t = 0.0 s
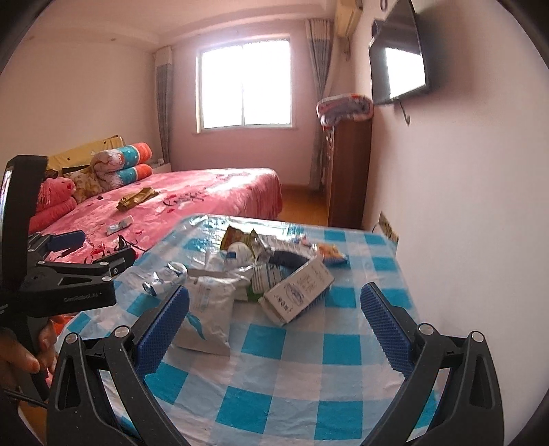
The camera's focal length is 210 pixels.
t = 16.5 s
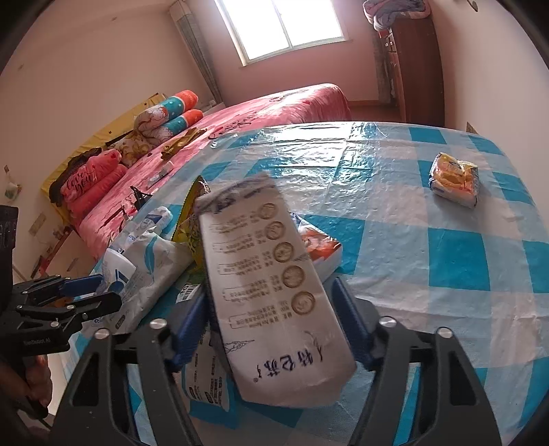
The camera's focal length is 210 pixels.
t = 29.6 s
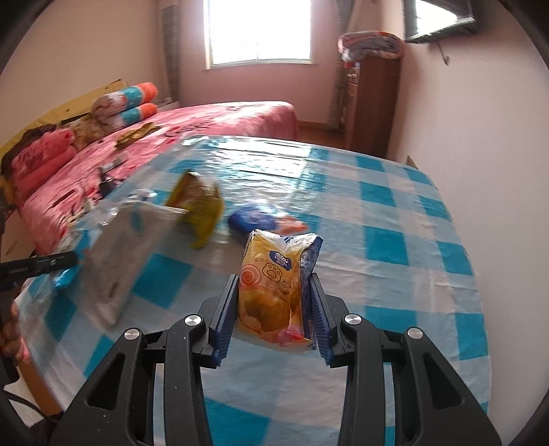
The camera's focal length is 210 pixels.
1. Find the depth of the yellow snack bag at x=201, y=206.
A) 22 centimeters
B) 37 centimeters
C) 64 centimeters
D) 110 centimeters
A
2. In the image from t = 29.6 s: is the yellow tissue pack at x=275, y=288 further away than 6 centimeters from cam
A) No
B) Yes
B
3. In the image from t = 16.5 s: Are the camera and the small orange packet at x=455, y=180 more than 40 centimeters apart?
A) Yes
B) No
B
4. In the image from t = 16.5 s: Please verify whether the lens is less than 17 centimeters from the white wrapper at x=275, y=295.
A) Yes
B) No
A
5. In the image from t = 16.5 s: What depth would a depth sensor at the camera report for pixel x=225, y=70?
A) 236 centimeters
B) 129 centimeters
A
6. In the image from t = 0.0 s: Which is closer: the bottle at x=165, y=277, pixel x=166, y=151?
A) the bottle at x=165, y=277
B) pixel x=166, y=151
A
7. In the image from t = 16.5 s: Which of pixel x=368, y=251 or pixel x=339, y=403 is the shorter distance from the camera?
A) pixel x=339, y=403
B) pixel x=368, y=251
A
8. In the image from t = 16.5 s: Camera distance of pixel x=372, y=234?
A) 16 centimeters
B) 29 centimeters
A
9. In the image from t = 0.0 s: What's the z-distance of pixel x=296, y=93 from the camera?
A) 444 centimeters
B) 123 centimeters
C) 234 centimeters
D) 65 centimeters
C
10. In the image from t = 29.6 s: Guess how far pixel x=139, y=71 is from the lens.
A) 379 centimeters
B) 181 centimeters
B
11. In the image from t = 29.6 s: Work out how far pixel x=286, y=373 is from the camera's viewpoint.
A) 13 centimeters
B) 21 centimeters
A
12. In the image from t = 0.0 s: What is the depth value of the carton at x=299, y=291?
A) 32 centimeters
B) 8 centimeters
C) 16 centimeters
A
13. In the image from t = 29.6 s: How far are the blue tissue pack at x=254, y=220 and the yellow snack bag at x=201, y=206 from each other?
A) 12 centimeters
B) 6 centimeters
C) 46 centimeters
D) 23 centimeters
B
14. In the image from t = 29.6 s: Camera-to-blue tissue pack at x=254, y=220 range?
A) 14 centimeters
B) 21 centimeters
B
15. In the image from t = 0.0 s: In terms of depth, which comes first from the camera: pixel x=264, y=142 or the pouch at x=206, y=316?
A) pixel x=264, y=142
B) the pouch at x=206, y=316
B
